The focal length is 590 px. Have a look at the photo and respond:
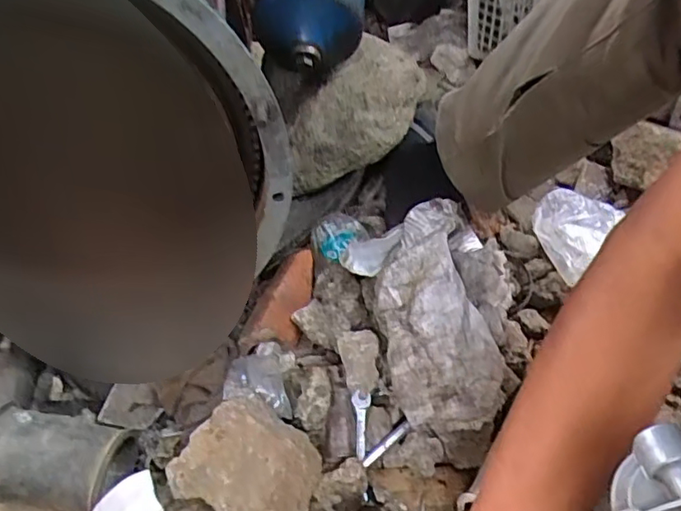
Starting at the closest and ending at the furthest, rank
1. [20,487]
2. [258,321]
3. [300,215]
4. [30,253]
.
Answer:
[20,487]
[30,253]
[258,321]
[300,215]

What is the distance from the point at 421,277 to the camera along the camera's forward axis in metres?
0.556

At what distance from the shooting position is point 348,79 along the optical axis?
0.626 metres

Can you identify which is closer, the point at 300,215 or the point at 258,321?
the point at 258,321

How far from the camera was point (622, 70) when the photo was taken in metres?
0.440

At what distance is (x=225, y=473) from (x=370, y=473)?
12.9cm

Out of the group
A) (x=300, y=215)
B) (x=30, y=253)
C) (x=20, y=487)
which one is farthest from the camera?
(x=300, y=215)

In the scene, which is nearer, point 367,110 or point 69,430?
point 69,430

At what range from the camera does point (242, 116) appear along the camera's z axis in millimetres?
437

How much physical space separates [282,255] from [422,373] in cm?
22.1

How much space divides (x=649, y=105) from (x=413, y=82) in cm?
24.4

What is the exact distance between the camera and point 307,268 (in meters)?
0.658

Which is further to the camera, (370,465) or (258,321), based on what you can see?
(258,321)

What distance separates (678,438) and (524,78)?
34.6cm

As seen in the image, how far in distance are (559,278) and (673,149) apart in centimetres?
22.8

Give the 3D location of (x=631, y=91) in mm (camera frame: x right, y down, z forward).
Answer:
(226, -127, 454)

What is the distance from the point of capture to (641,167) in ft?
2.498

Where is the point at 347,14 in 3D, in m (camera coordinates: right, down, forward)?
(0.007, -0.240, 0.582)

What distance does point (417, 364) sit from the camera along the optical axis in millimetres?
533

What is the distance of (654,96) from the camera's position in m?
0.455

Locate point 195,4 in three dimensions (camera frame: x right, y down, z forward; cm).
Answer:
(-9.0, -15.6, 36.3)

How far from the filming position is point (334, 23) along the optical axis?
0.576 meters

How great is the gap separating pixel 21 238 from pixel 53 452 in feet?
0.597
